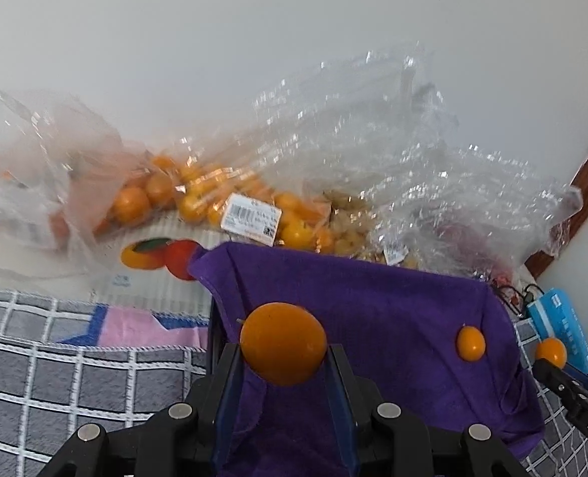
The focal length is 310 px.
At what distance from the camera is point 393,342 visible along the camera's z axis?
0.869ft

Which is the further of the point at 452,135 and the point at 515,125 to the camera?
the point at 515,125

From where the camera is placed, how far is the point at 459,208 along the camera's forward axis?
296mm

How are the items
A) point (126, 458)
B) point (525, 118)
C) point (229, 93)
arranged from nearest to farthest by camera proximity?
point (126, 458), point (229, 93), point (525, 118)

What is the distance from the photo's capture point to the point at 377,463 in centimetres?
5.6

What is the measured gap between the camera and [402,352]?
25.9 centimetres

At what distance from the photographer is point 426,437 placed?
58 mm

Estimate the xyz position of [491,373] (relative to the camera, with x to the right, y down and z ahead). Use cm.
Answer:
(22.0, 14.0, 26.5)

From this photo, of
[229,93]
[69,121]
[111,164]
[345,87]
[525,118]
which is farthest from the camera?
[525,118]

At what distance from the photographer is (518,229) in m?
0.280

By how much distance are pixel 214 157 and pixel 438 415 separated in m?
0.320

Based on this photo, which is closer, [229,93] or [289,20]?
[289,20]

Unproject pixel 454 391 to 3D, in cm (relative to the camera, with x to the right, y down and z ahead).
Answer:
(15.7, 14.2, 24.0)

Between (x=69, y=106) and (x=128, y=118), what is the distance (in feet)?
0.499

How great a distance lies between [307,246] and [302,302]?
0.059 m

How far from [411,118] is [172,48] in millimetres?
269

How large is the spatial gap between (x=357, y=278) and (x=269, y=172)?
13.2cm

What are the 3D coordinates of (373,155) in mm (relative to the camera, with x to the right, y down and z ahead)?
(84, -90, 315)

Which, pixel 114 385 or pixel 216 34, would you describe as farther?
pixel 216 34

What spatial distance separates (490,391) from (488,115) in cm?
36.3

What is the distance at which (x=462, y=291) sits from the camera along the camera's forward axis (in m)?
0.318

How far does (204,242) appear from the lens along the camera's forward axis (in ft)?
0.971

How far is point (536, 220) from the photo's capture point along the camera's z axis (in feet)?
0.816
